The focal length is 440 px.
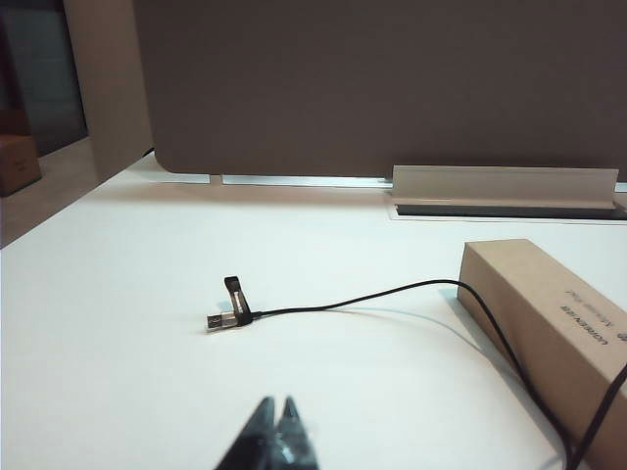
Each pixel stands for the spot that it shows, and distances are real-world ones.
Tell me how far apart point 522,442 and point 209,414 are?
0.217 m

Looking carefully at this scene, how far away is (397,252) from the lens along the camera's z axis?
1.873 feet

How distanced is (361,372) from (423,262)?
217mm

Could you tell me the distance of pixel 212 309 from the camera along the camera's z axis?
44.3 centimetres

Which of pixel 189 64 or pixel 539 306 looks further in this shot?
pixel 189 64

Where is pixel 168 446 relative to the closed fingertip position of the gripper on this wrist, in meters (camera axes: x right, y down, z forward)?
(-0.092, 0.101, 0.201)

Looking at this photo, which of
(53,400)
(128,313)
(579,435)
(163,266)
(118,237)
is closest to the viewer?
(579,435)

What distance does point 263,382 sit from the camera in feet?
1.151

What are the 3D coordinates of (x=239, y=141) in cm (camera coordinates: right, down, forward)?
(-14.4, -16.6, 77.6)

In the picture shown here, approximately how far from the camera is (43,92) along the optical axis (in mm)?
2905

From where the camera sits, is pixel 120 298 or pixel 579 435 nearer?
pixel 579 435

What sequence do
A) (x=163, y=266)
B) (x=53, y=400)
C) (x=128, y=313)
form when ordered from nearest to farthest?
(x=53, y=400)
(x=128, y=313)
(x=163, y=266)

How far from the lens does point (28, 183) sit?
8.356ft

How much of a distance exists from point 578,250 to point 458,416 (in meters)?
0.367

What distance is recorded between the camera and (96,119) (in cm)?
208.6

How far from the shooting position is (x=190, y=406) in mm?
327

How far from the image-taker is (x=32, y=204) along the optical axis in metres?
2.232

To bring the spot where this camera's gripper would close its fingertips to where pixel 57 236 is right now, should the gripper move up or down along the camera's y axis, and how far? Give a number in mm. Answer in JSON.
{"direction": "up", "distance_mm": 38}

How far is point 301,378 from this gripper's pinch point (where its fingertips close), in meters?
0.271

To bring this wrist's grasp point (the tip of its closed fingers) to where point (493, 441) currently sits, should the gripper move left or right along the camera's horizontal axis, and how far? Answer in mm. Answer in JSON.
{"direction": "right", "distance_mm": 125}

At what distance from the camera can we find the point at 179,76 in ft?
2.395

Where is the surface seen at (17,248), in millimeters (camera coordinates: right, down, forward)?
(-388, 15, 569)

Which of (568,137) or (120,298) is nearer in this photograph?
(120,298)

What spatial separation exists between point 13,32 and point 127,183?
2.643 metres

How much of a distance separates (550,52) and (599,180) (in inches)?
9.01

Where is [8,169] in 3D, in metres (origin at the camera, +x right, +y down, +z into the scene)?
(-1.687, -0.357, 2.399)

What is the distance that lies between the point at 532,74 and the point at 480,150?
136 millimetres
